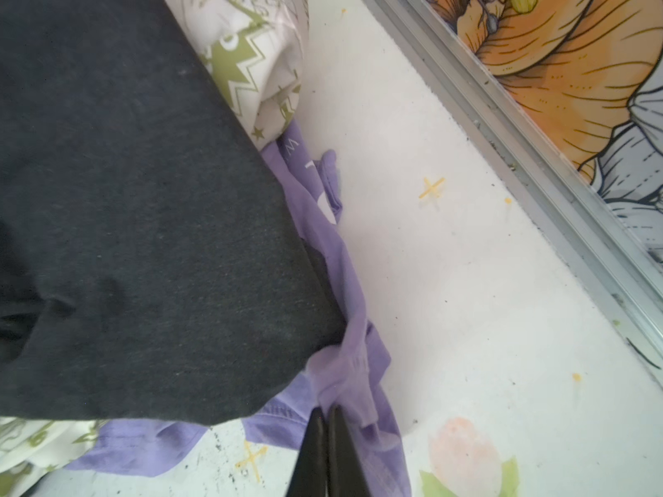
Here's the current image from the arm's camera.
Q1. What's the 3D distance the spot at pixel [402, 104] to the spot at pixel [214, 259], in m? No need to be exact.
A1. 0.21

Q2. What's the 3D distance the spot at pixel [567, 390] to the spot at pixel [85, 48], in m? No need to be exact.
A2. 0.29

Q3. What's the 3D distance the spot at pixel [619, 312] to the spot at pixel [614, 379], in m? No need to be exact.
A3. 0.04

